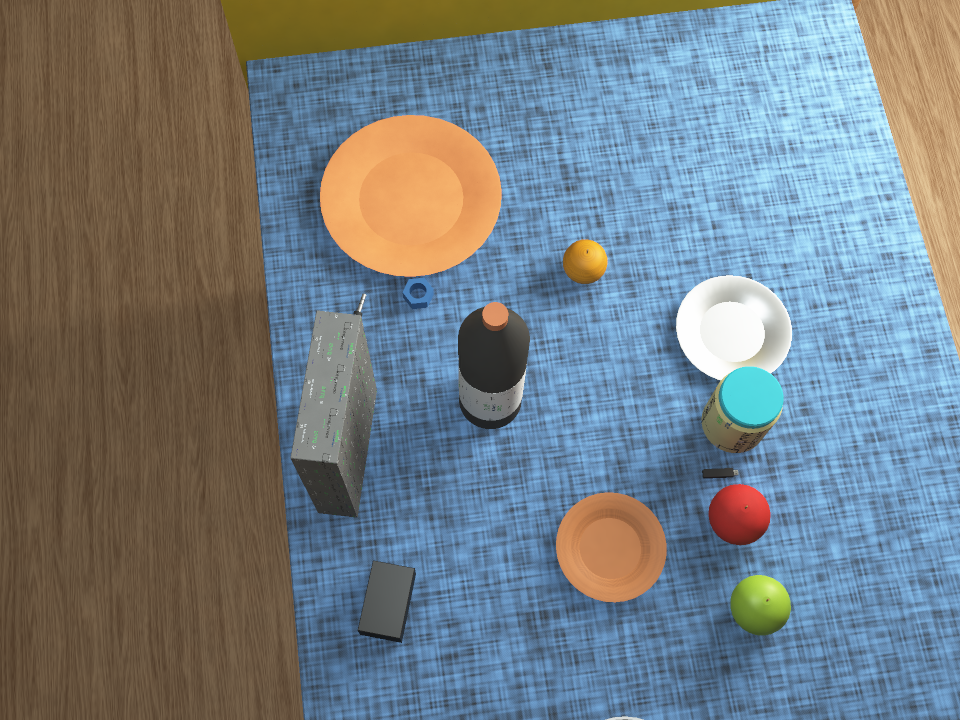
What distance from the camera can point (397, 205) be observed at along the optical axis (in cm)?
177.9

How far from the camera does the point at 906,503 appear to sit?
1.633 meters

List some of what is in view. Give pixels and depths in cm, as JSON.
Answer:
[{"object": "plate", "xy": [611, 547], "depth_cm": 160.4}, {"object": "bottle", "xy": [492, 365], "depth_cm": 143.8}]

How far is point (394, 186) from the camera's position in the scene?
1790 millimetres

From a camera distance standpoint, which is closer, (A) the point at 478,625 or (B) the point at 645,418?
(A) the point at 478,625

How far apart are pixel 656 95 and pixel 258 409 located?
117.0 centimetres

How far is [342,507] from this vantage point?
156.9cm

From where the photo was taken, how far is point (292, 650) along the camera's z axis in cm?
241.1

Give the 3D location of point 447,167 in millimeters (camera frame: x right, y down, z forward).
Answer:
(-49, -289, 1802)

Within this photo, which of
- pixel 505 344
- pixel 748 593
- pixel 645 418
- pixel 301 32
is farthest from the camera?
pixel 301 32

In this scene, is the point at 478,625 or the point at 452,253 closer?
the point at 478,625

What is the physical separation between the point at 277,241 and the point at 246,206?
1.041 m

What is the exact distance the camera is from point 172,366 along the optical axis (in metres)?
2.619

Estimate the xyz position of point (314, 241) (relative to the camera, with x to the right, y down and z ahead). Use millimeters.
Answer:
(-243, -174, 1761)

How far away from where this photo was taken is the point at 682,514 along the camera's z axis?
1625 mm

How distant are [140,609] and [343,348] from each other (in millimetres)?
1268

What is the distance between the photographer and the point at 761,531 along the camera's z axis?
1.561 meters

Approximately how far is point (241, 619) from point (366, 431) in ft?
3.232
